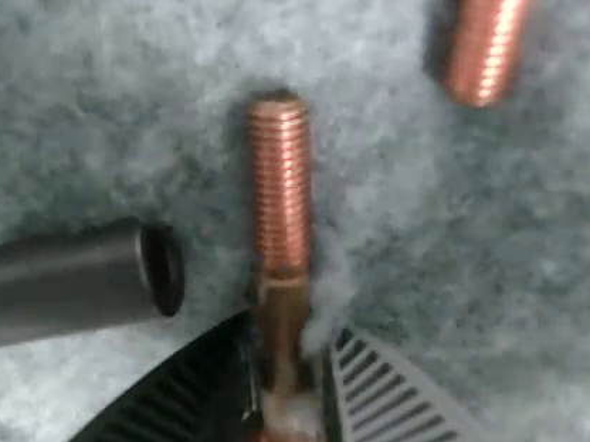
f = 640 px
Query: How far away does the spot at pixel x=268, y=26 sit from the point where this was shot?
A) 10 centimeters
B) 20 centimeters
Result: A
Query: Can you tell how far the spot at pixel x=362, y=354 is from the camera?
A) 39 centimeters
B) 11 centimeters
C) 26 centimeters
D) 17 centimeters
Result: B
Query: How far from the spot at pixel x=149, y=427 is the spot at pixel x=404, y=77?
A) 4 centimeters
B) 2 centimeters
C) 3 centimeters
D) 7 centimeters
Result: D
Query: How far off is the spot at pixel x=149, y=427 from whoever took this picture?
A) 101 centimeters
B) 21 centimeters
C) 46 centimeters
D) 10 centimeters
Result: D
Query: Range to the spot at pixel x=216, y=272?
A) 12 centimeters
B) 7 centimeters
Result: A
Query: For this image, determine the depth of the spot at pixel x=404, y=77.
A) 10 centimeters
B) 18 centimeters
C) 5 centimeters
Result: A
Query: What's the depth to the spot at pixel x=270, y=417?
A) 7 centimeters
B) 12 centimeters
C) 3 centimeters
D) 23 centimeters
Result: B
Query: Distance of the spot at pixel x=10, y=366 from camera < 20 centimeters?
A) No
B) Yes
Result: B
